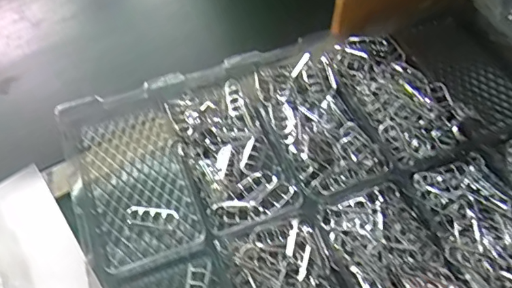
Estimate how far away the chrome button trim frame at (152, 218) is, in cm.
47.8
